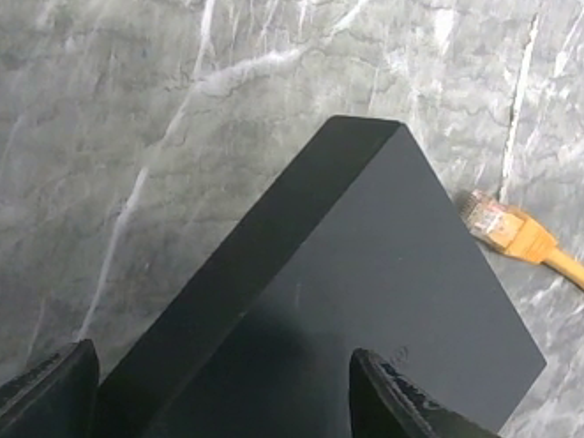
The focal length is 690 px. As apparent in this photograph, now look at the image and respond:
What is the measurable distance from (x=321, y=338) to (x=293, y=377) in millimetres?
11

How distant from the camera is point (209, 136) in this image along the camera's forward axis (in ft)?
0.517

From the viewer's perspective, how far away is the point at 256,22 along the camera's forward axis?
16.0 cm

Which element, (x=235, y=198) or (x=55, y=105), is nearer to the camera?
(x=55, y=105)

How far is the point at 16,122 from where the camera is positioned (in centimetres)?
13.2

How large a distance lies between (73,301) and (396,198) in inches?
2.95

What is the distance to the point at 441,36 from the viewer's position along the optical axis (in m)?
0.194

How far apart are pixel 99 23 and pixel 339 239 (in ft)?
0.217

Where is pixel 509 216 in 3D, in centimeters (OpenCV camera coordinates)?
(6.6, 0.0, 21.5)

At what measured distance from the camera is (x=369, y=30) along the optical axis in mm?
179

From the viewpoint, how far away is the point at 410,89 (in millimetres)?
191

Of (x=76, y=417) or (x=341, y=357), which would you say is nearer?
(x=76, y=417)

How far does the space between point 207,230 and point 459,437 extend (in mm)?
84

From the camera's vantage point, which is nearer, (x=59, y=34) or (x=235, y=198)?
(x=59, y=34)

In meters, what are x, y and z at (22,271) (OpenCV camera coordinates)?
(-0.055, 0.011, 0.137)

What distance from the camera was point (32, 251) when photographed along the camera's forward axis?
13.8cm

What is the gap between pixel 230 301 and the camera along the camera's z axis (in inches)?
5.65

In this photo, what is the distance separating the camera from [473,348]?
186mm

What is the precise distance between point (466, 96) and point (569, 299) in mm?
97

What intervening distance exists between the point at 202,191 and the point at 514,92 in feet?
0.358

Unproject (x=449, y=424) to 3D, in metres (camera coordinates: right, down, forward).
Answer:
(0.023, 0.030, 0.100)
